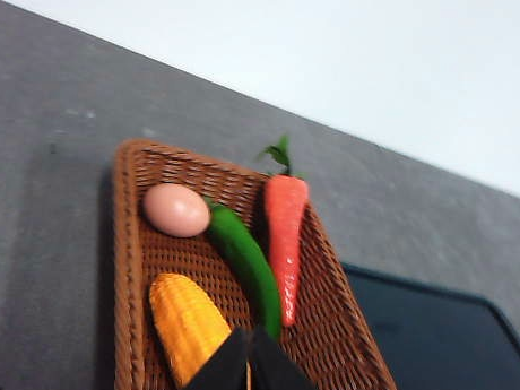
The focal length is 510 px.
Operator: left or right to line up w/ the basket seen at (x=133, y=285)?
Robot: Left
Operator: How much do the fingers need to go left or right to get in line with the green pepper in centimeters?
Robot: 0.3 centimetres to the left
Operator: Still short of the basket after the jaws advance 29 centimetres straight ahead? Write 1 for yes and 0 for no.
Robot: 0
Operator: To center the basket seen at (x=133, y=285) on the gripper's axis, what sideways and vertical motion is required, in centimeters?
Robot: 7.3 centimetres to the left and 8.0 centimetres down
